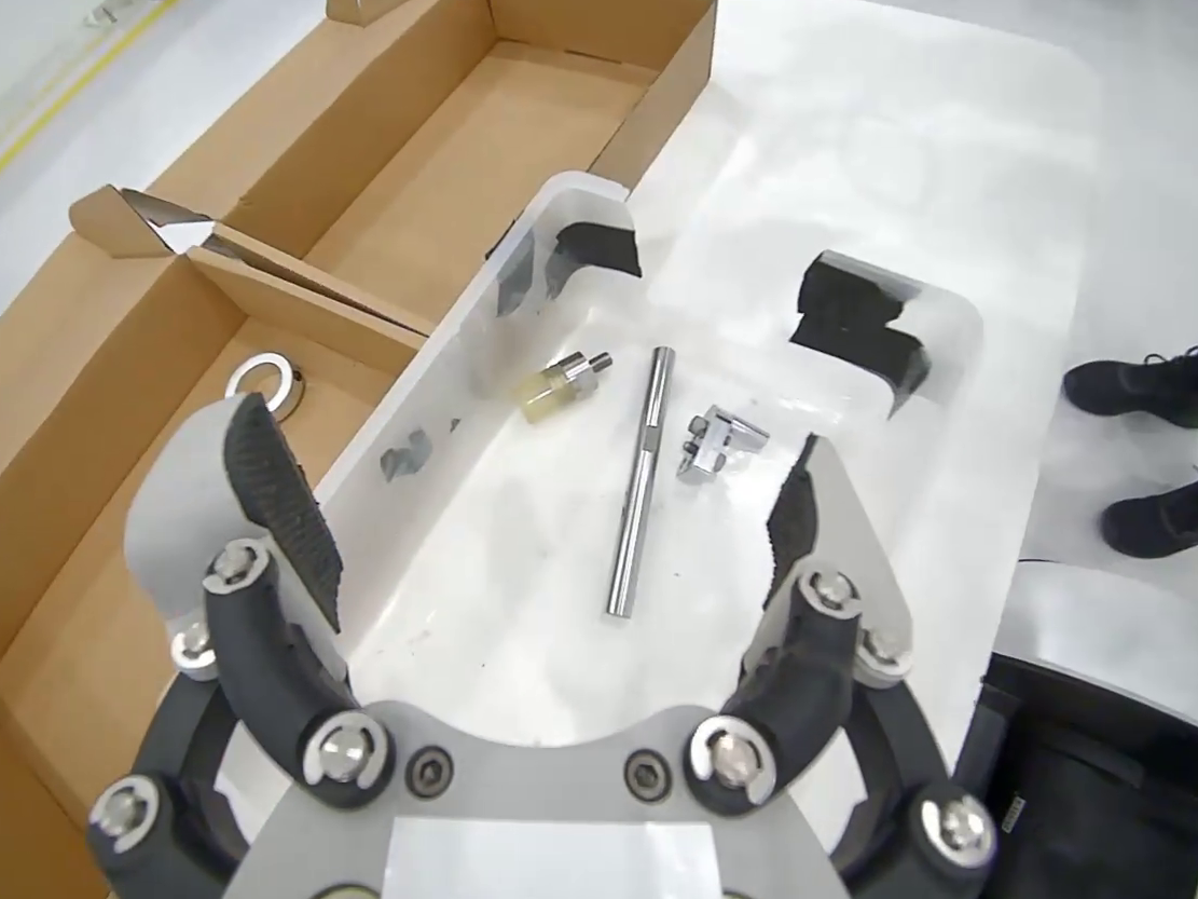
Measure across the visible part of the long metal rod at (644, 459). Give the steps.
Physical span ≈ 15.0 cm
Edges: (617, 617), (664, 347)
Span in the image = √((664 - 617)² + (617 - 347)²) = 274 px
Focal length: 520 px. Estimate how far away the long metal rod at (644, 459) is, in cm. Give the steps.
Depth = focal length × physical span / span in the image = 520 × 15.0 / 274 = 28.5 cm
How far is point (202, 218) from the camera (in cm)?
33.3
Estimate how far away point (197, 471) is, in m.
0.090
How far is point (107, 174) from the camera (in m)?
1.587
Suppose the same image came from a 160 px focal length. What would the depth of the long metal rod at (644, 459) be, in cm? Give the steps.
Depth = focal length × physical span / span in the image = 160 × 15.0 / 274 = 8.8 cm
